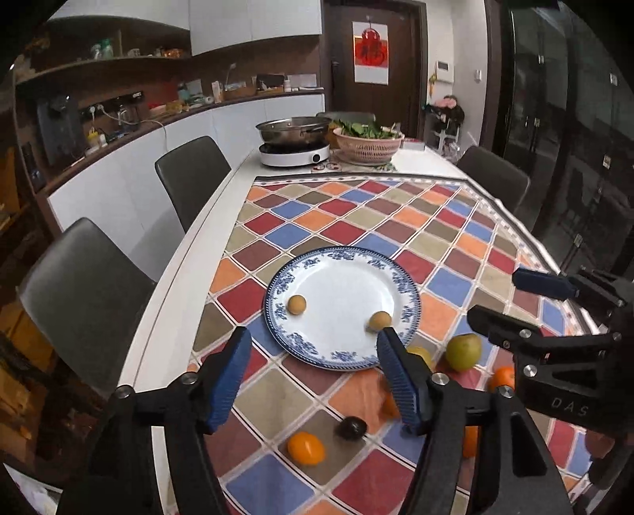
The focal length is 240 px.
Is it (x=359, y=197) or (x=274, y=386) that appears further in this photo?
(x=359, y=197)

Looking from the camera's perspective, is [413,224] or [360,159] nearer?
[413,224]

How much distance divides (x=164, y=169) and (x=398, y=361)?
863mm

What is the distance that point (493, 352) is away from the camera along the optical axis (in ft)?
0.844

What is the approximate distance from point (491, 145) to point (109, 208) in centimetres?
242.3

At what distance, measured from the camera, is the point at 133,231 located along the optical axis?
829 mm

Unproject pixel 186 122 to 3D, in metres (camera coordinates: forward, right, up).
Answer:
(1.166, -0.796, 0.918)

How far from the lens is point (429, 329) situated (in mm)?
299

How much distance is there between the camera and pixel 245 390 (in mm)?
252

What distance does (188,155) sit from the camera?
0.754m

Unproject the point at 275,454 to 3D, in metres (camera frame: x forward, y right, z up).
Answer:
(0.196, -0.039, -0.191)

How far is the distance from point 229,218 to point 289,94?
1.570 m

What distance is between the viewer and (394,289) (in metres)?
0.349

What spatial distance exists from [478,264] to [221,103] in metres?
1.990

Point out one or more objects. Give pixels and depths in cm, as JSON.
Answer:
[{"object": "orange", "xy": [306, 448], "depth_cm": 18.1}, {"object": "checkered cloth", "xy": [357, 206], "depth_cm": 54.7}, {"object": "cooker", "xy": [294, 153], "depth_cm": 70.8}, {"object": "tabletop", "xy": [222, 206], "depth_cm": 59.0}]

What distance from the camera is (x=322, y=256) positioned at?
1.322 ft

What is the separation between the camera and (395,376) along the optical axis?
0.304ft

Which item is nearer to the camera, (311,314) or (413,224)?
(311,314)
